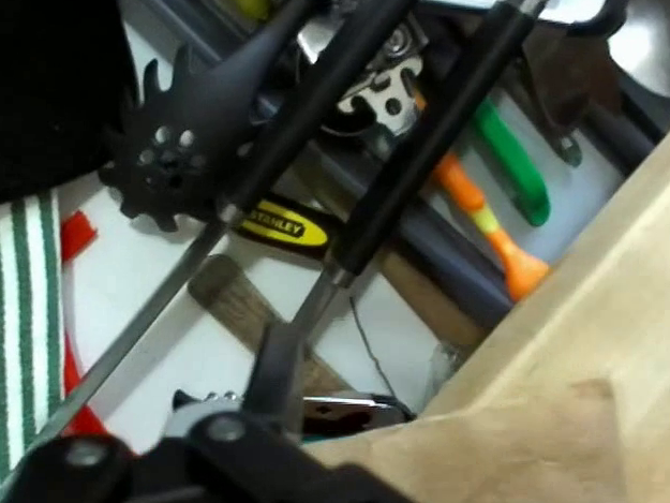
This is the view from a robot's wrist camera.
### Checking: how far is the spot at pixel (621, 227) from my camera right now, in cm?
The spot at pixel (621, 227) lies at roughly 23.0 cm from the camera.

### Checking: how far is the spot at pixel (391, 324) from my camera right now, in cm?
The spot at pixel (391, 324) lies at roughly 42.0 cm from the camera.

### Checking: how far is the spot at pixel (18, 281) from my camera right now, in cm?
The spot at pixel (18, 281) lies at roughly 35.8 cm from the camera.

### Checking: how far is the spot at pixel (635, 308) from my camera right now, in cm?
The spot at pixel (635, 308) lies at roughly 23.0 cm from the camera.

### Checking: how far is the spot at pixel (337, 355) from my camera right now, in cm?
The spot at pixel (337, 355) lies at roughly 42.0 cm from the camera.

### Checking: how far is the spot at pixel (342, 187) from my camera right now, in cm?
The spot at pixel (342, 187) lies at roughly 36.9 cm from the camera.

